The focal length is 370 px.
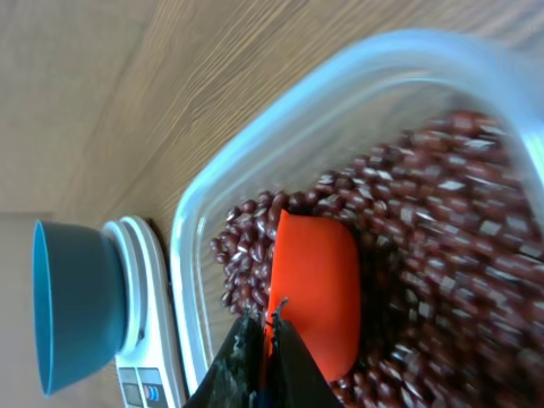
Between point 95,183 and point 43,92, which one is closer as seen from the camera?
point 43,92

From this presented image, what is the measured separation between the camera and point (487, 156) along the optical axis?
9.7cm

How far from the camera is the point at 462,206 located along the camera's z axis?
101 millimetres

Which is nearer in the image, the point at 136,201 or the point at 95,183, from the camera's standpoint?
the point at 136,201

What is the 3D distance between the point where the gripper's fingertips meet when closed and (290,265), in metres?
0.027

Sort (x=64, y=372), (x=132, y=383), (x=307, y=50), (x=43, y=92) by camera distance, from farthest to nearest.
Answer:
(x=43, y=92)
(x=132, y=383)
(x=64, y=372)
(x=307, y=50)

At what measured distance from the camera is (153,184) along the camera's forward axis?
0.404 m

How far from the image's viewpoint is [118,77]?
0.511 m

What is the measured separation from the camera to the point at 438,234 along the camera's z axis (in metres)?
0.106

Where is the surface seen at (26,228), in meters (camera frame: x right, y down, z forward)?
(-0.707, 0.070, 1.057)

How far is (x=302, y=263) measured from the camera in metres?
0.116

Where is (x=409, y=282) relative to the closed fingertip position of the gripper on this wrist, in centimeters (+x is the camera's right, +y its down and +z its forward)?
(4.2, -1.0, 1.8)

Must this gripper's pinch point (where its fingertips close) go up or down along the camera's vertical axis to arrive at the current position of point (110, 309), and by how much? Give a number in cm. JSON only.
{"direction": "down", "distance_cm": 6.1}

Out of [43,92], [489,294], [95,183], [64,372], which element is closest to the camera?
[489,294]

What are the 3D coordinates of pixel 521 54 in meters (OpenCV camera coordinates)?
(0.085, -0.051, 0.124)

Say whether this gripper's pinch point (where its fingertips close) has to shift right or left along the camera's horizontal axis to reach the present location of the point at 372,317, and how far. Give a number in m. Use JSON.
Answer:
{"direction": "right", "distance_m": 0.033}

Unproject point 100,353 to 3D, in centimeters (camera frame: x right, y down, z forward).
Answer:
(-15.6, 13.5, 33.3)

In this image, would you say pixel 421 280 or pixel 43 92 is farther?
pixel 43 92

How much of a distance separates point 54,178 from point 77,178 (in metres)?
0.107

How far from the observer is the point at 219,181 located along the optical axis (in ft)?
0.482

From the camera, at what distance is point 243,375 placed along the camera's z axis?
6.4 cm

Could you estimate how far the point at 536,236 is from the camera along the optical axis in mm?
88

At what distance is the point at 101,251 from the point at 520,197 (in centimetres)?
34.2

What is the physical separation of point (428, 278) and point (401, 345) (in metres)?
0.024

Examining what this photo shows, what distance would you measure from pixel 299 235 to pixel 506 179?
0.200ft

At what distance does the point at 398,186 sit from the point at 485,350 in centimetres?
5.2

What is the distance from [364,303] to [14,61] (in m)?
0.524
